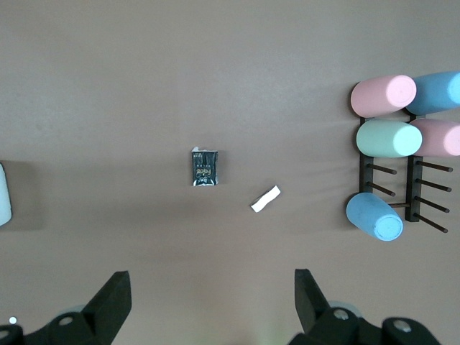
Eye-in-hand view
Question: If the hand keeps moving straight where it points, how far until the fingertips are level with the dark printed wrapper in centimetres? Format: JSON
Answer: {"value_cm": 41.6}

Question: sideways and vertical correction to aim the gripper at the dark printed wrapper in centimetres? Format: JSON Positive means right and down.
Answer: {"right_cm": -4.2, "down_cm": -4.3}

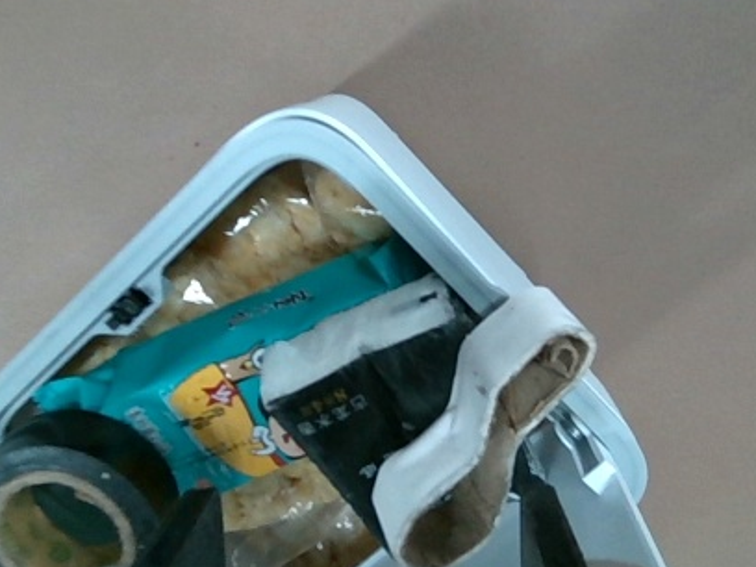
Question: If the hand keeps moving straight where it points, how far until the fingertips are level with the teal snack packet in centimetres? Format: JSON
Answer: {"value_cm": 3.6}

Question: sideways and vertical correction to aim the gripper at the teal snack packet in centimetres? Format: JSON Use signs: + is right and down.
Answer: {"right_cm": -5.3, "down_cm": -1.9}

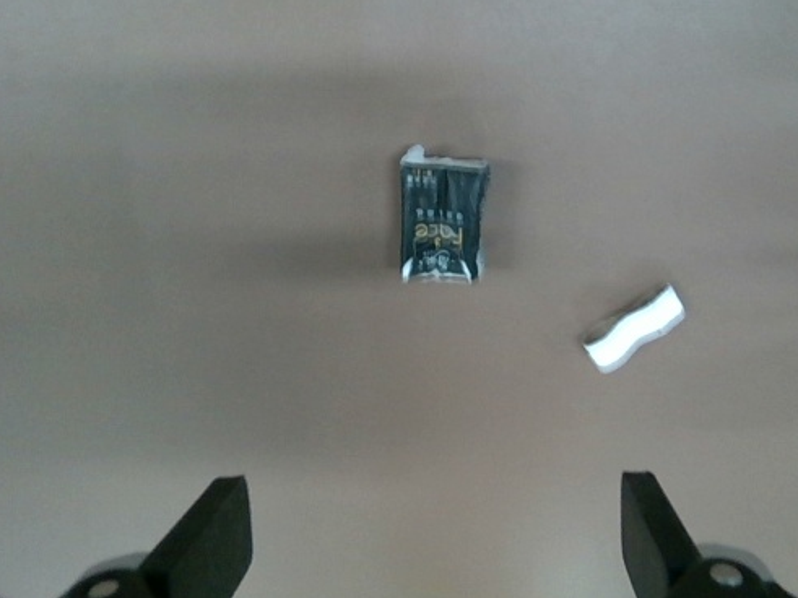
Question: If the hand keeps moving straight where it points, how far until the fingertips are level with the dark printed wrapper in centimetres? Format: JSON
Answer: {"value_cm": 22.2}

